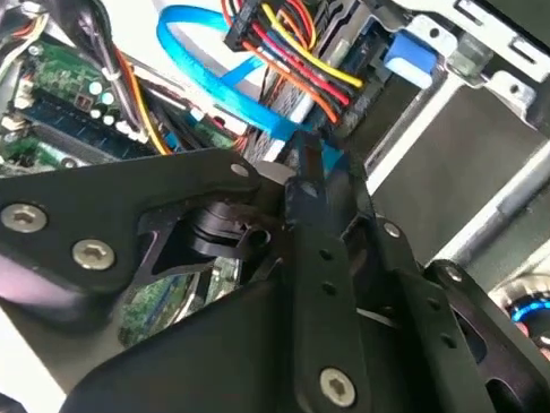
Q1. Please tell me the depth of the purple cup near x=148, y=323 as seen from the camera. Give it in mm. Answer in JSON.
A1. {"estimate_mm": null}

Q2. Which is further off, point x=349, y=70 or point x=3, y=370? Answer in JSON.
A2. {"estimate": "point x=349, y=70"}

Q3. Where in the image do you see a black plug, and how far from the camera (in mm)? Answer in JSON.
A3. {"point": [251, 16], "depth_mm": 150}

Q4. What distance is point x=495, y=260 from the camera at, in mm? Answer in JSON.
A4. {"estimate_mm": 174}

